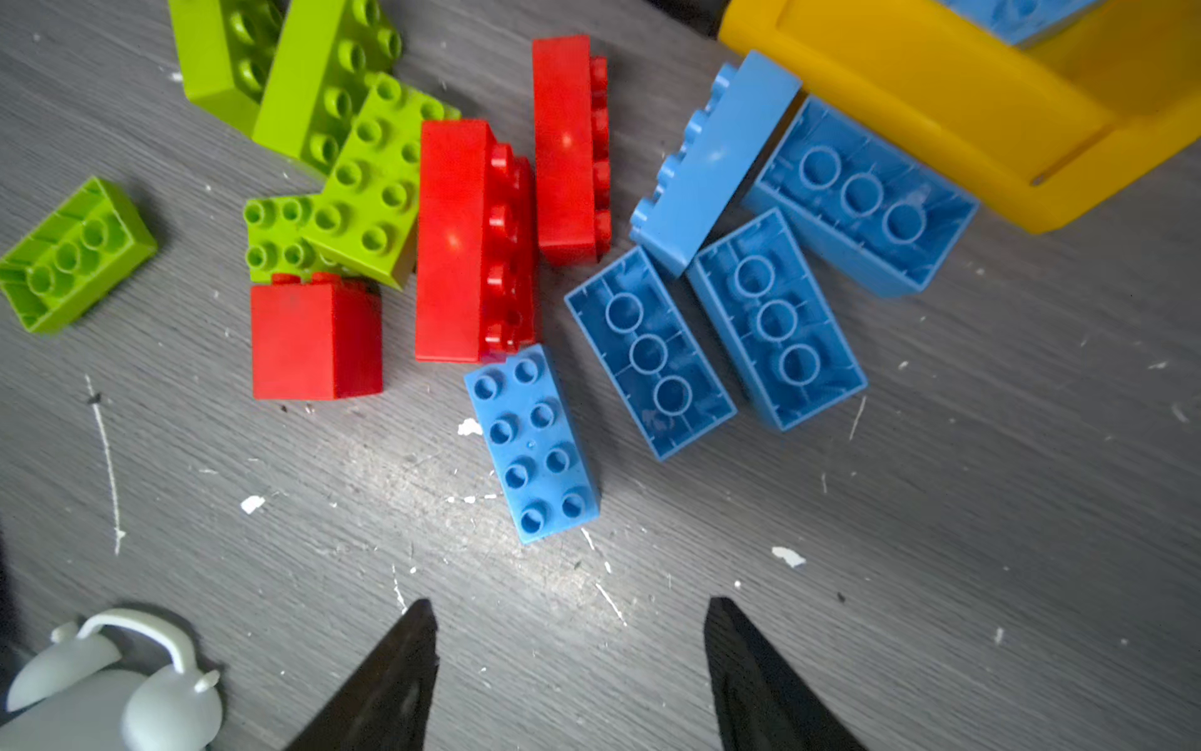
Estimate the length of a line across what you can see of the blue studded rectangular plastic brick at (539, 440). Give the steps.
Actual size ≈ 3.2 cm
Opposite edges: (491, 458), (572, 429)
Size in pixels = √((572 - 491)² + (458 - 429)²) = 86 px
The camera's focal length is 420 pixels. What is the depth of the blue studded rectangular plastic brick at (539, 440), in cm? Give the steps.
Distance = focal length × actual size / size in pixels = 420 × 3.2 / 86 = 15.6 cm
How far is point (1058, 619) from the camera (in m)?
0.157
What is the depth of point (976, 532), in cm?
15.8
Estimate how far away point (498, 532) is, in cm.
17.6
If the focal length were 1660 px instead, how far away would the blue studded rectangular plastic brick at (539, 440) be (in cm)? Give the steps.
Distance = focal length × actual size / size in pixels = 1660 × 3.2 / 86 = 61.8 cm
